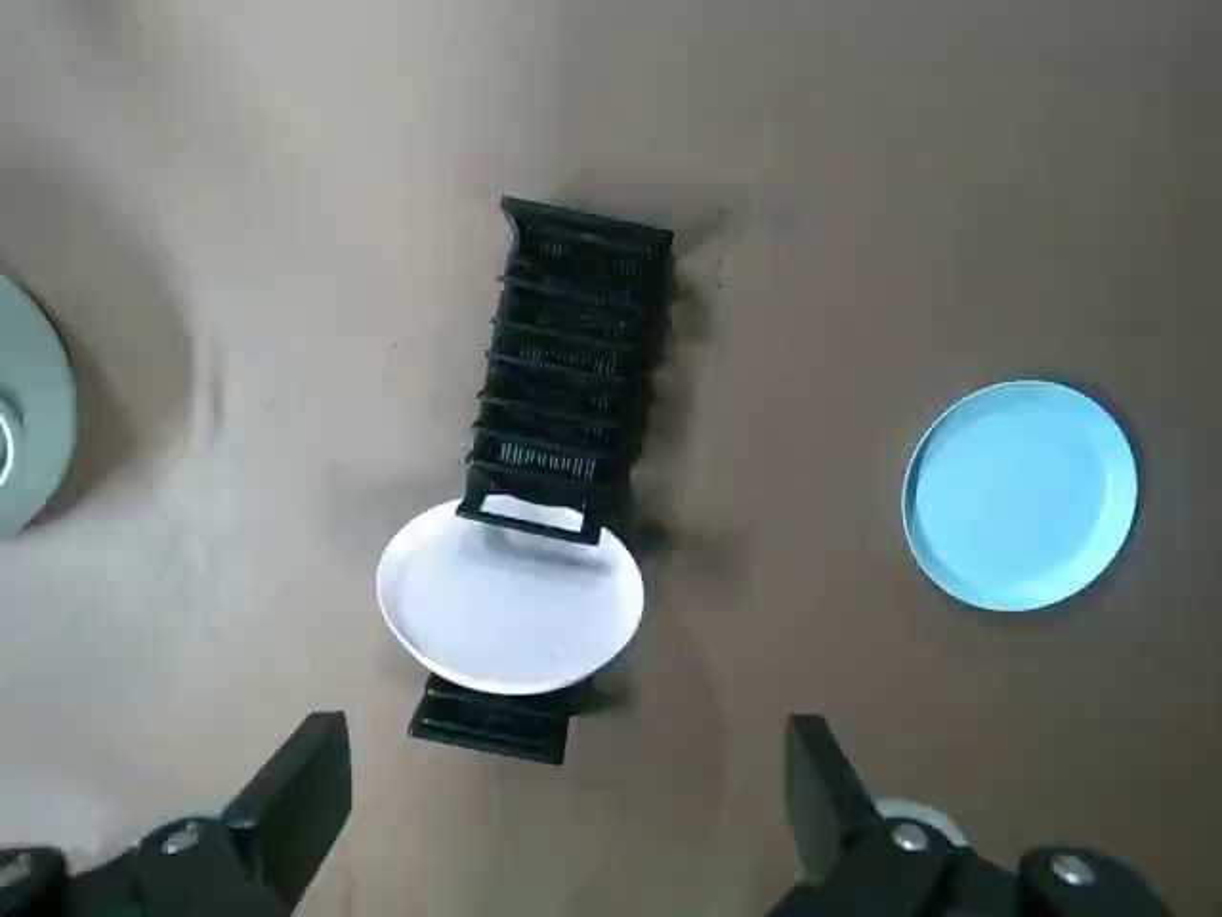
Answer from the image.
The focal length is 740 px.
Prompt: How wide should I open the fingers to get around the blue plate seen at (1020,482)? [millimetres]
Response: Roughly 180 mm.

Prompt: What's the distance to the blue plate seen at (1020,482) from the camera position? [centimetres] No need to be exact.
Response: Roughly 59 cm.

